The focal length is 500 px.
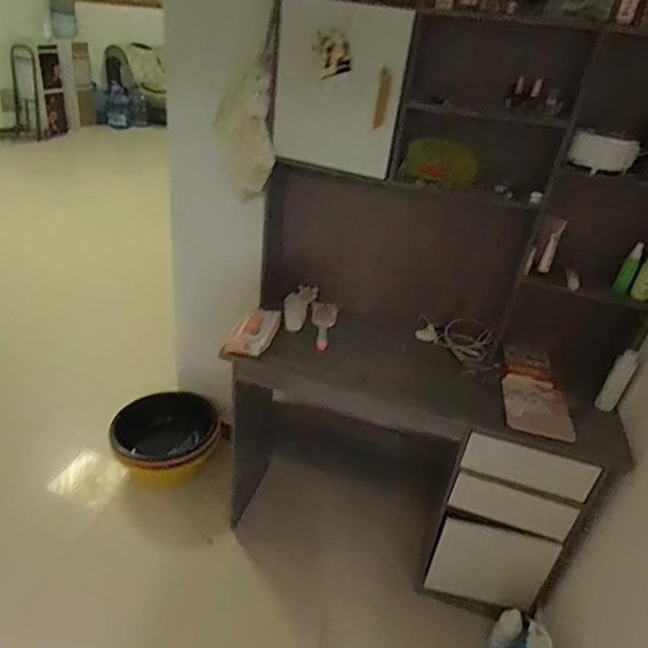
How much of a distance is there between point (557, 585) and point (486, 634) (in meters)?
0.226

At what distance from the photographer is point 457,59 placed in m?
1.110

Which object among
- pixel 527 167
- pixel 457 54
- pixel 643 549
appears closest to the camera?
pixel 643 549

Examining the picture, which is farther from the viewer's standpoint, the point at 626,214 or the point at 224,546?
the point at 224,546

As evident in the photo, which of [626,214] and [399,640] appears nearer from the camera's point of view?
[626,214]

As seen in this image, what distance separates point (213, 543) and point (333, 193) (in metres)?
1.089

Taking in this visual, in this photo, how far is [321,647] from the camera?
1.315 meters

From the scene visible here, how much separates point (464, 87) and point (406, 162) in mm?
211

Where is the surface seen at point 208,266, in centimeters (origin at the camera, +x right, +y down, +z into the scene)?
(-42.5, -21.3, 184.6)

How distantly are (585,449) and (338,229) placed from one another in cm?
87.1

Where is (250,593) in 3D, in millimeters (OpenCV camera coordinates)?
(-206, 751, 1394)

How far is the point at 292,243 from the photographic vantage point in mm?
1420

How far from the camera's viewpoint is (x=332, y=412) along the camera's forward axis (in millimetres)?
1569

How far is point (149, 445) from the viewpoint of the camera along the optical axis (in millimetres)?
1816

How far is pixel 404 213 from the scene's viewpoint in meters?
1.441

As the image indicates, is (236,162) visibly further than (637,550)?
Yes

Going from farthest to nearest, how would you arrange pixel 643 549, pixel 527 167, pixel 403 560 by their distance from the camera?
pixel 403 560 > pixel 527 167 > pixel 643 549

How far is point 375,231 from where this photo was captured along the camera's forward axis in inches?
57.42

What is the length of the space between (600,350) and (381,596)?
909mm

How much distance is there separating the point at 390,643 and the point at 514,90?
140.7cm

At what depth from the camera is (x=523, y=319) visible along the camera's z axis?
1456 millimetres

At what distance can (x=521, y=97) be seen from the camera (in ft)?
3.688

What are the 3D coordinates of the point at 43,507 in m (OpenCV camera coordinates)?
(-0.900, 0.589, 1.606)
